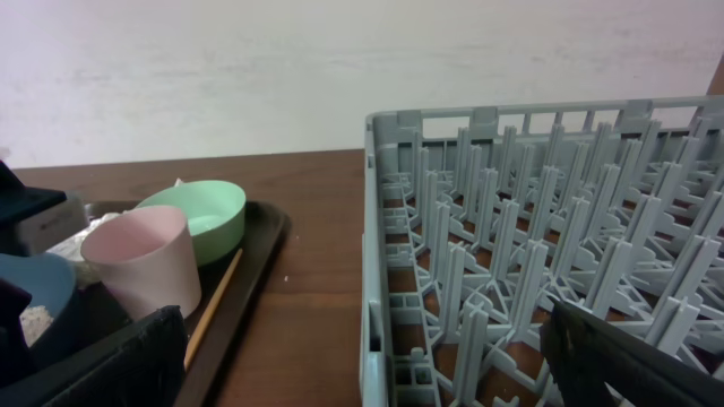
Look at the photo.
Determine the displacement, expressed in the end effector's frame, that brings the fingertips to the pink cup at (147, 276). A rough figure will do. 0.15 meters left, 0.09 meters down, 0.14 meters forward
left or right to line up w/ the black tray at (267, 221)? left
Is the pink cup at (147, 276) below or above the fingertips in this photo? above
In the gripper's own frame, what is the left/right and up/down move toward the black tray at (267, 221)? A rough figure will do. 0.11 meters left, 0.13 meters down
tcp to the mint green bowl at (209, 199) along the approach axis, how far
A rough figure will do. 0.32 meters
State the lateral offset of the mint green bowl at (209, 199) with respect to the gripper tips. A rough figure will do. 0.18 meters left
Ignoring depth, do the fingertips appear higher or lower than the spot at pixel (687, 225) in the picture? lower
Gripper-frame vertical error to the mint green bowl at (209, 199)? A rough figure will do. 0.11 meters down
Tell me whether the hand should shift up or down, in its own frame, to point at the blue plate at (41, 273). down
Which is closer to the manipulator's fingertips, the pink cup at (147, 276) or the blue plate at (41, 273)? the pink cup
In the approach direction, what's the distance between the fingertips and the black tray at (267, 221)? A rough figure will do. 0.31 meters
